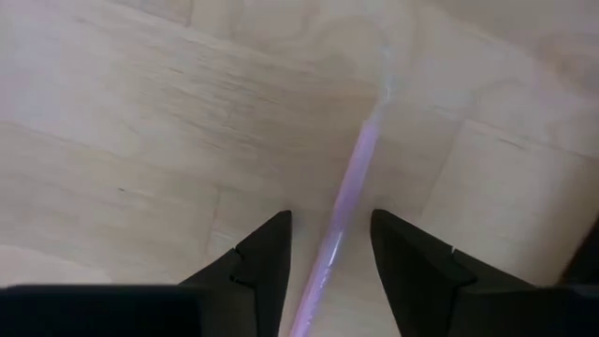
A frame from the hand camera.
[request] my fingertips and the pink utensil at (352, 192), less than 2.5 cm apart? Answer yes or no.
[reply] yes
